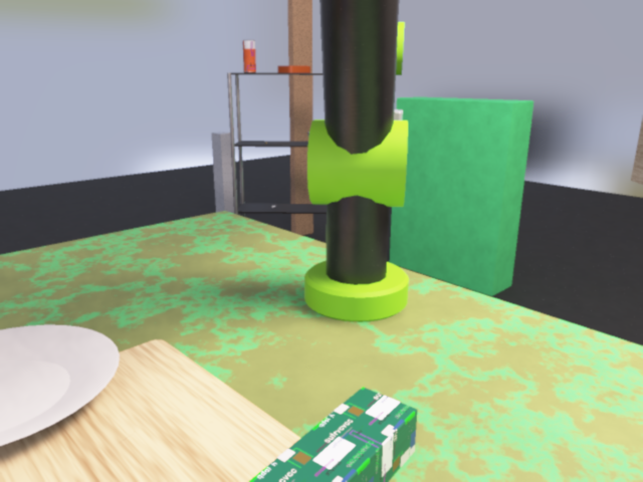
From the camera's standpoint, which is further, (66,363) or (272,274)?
(272,274)

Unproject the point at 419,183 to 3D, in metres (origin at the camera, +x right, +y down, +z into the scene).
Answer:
(0.444, -0.262, 2.339)

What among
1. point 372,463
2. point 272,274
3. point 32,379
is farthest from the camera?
point 272,274

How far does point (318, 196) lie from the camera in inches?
21.76

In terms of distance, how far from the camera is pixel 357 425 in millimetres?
341

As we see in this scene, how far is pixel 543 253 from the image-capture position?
2.73m

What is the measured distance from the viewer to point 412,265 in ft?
8.10

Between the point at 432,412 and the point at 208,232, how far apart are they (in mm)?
577

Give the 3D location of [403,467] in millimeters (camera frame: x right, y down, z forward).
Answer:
(56, 156, 355)

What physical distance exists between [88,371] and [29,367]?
6.5 cm

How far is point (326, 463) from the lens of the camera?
12.09 inches

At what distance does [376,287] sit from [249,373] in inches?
6.88

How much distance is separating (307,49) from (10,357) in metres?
2.55

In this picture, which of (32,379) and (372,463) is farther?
(32,379)

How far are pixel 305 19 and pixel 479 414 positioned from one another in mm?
2636

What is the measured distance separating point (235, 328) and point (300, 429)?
0.18 metres

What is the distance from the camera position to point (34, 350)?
487 millimetres

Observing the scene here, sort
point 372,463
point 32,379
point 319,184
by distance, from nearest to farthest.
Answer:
1. point 372,463
2. point 32,379
3. point 319,184

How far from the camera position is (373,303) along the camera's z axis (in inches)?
21.91

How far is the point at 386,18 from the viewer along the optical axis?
45.2 centimetres

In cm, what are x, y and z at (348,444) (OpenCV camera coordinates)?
(1.7, 12.7, 32.3)

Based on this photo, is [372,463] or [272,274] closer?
[372,463]

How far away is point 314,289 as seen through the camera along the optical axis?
1.888ft
